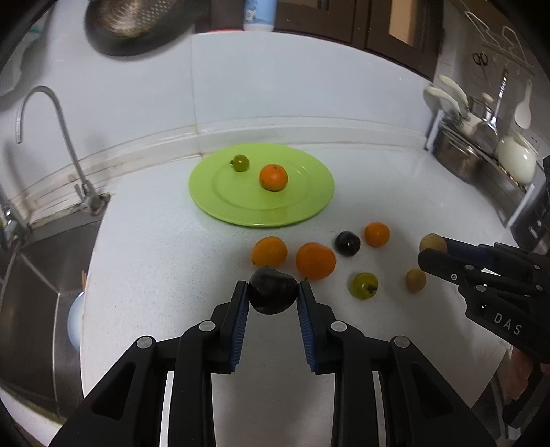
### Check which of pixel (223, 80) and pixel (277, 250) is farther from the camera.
Pixel (223, 80) is farther.

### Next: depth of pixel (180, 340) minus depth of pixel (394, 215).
Close to -22.7 cm.

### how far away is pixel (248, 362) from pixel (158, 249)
Somewhere around 16.4 cm.

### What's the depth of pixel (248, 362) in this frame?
Close to 15.4 cm.

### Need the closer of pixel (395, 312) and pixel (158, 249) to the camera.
It looks like pixel (395, 312) is nearer.

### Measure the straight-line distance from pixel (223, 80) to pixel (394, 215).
The distance is about 37.1 cm.

